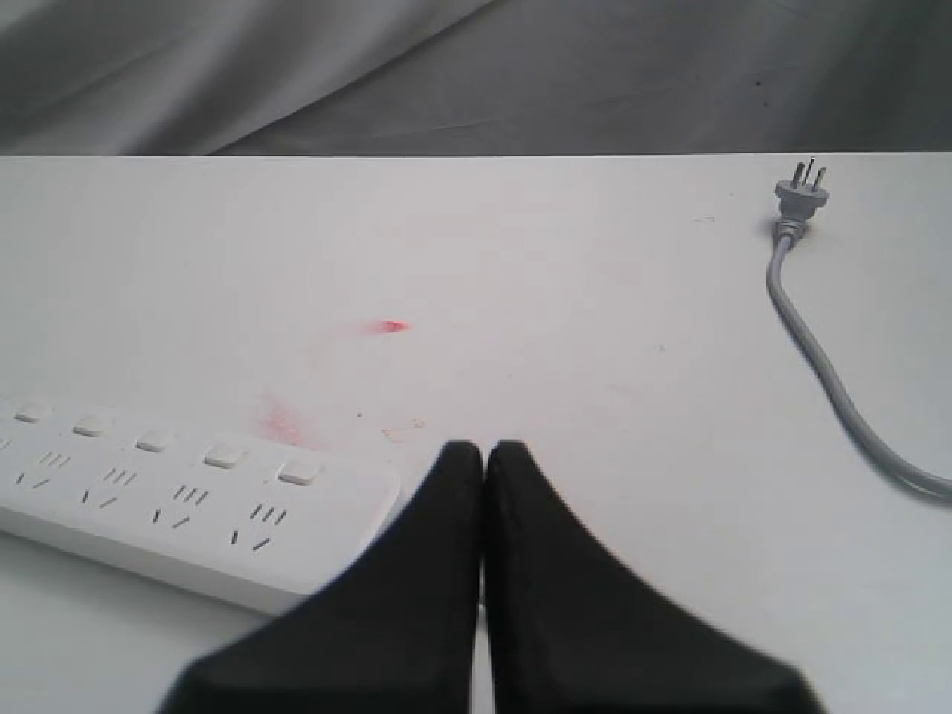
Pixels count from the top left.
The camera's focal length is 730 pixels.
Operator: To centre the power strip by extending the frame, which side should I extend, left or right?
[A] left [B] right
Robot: A
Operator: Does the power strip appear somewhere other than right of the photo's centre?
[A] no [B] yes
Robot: B
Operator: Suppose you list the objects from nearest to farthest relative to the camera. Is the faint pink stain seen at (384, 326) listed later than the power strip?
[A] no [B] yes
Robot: B
